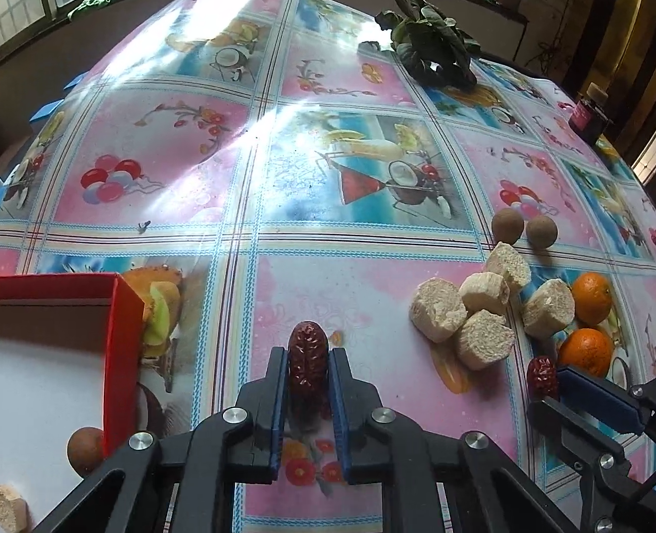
Which is nearer to the camera, would you say: the spot at pixel x=218, y=164 or the spot at pixel x=368, y=128? Reply in plain English.

The spot at pixel x=218, y=164 is the nearer one.

Say the depth of the spot at pixel x=542, y=335. Reply in plain English.

About 0.134m.

Give an estimate of the distance between the spot at pixel x=282, y=287 and the spot at pixel x=237, y=143. Reply in plain English.

Just about 0.122m.

From where this photo was taken, how far away is the spot at pixel x=282, y=287? Reply in plain English.

Around 0.145m.

